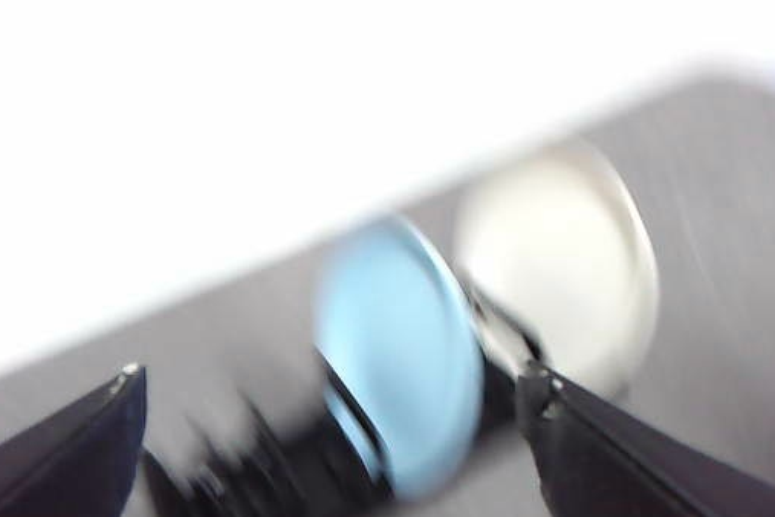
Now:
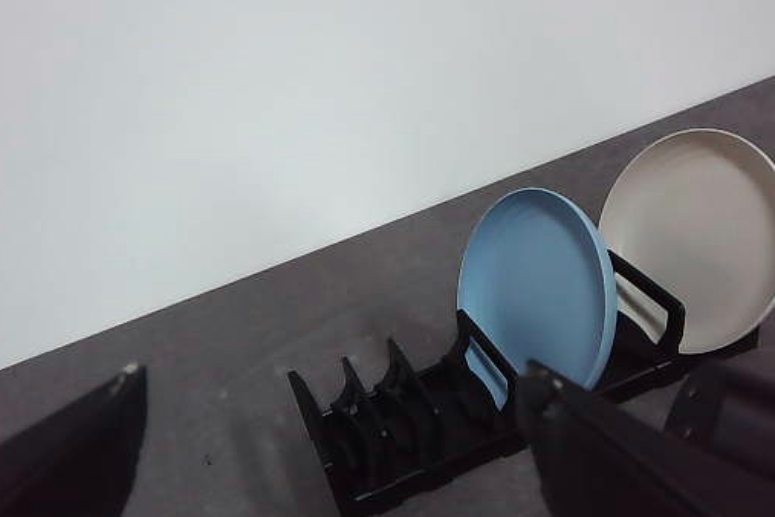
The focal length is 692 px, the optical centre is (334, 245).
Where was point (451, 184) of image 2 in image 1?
[317, 207]
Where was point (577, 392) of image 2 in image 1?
on the gripper
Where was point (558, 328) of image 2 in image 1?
[415, 370]
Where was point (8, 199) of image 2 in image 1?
out of view
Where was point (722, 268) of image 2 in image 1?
[575, 297]
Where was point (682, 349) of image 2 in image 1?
hidden
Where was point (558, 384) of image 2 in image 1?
on the gripper
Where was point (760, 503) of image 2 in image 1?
on the gripper
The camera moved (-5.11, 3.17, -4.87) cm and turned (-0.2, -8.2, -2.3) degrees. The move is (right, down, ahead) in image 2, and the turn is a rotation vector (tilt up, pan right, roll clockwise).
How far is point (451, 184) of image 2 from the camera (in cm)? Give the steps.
In image 1: (317, 207)
Lens distortion: small
With the camera's turn undone = (317, 207) rotated by (0.2, 8.2, 2.3) degrees = (418, 206)
Shift in x = 418 − 451 = -33 px
Pixels from centre = 418 − 334 = 84 px
Depth = (focal length × move right − pixels from centre × move ahead) ÷ shift = (692 × (-5.11) − 84 × (-4.87)) ÷ (-33) = (-3536.12 − (-409.08)) ÷ (-33) = -3127.04 ÷ (-33) = 94.8 cm
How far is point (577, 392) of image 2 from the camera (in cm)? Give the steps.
In image 1: it moves with the camera, so can't triangulate
Depth ≈ 11.5 cm
